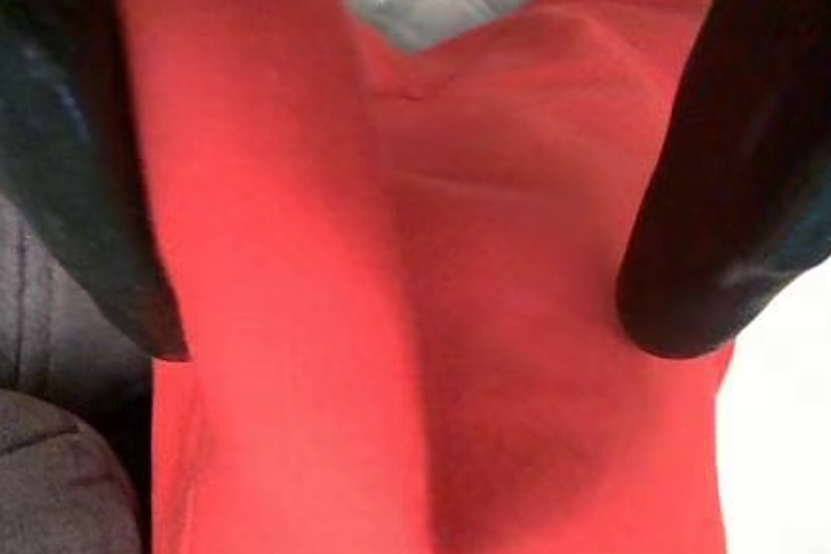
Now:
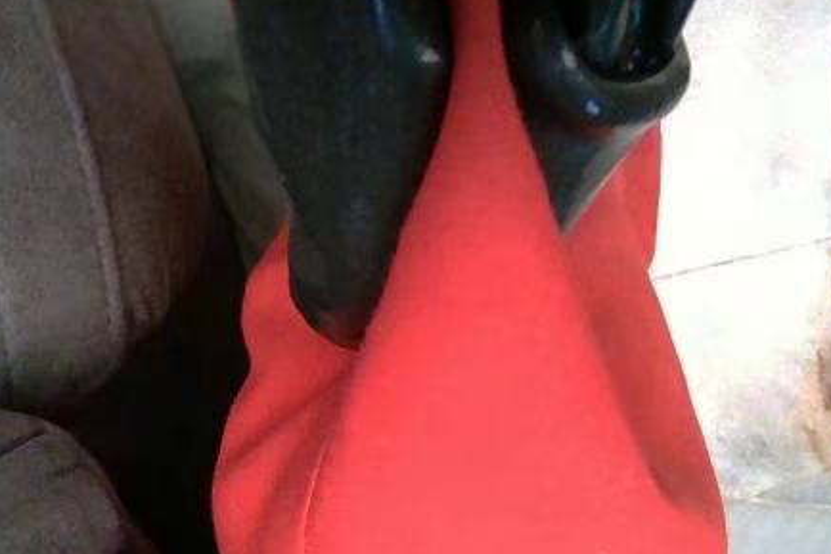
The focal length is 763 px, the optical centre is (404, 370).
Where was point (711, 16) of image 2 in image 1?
hidden
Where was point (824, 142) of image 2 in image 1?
out of view
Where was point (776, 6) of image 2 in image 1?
out of view
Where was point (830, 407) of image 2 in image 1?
out of view
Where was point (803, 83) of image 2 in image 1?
out of view
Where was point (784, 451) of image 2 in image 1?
out of view
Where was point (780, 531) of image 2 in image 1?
out of view
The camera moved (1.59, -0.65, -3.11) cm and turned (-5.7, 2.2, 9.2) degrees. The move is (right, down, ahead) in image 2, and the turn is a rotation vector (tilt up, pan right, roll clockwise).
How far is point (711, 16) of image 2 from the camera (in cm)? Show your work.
Same point in image 1: hidden, so can't triangulate
Estimated depth ≈ 56.0 cm
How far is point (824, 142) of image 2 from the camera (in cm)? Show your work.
Same point in image 1: out of view, so can't triangulate
Estimated depth ≈ 61.0 cm
